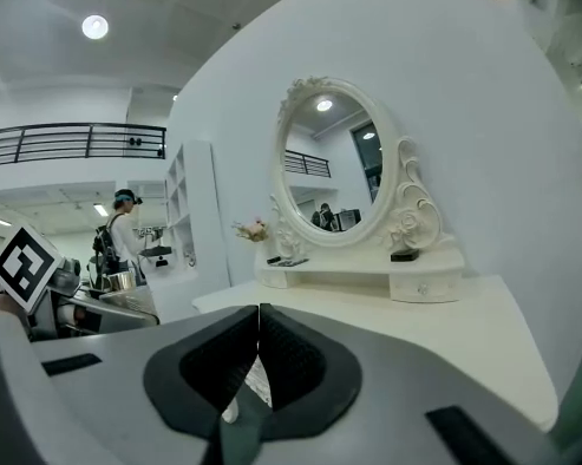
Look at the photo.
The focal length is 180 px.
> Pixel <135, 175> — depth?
236.8 cm
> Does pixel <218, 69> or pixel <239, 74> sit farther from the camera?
pixel <218, 69>
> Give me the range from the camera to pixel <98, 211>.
273.6 cm
